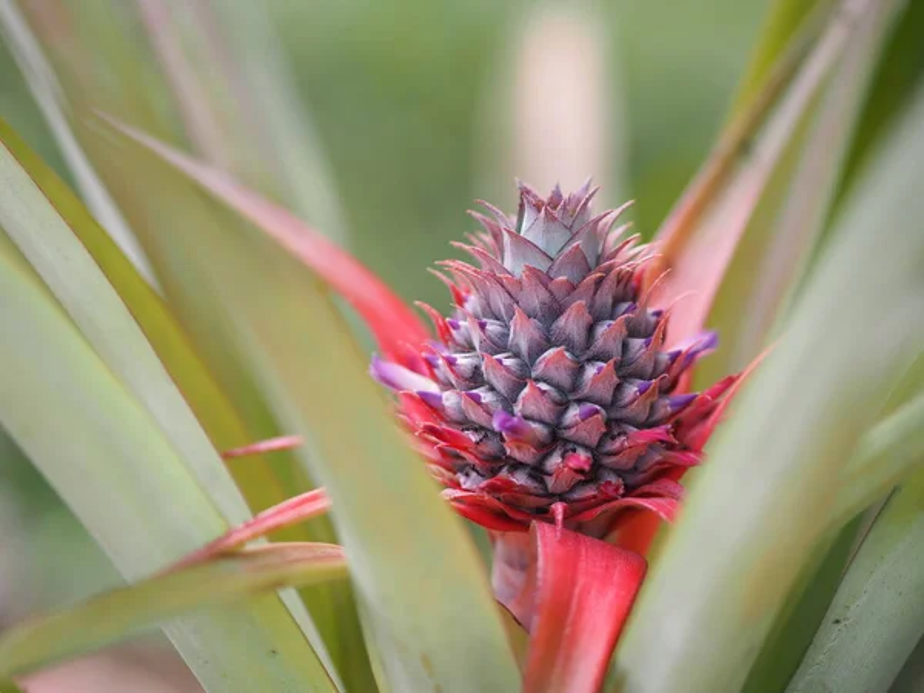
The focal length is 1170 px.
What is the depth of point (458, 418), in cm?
25.6
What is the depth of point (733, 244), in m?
0.298
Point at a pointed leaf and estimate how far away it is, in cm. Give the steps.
Pixel: (307, 250)
Edges: (107, 117), (424, 339)
Size in the image = √((424 - 107)² + (339 - 117)²) = 387 px
Real size ≈ 9.5 cm
Depth = focal length × real size / size in the image = 1170 × 9.5 / 387 = 28.7 cm
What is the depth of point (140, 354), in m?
0.240
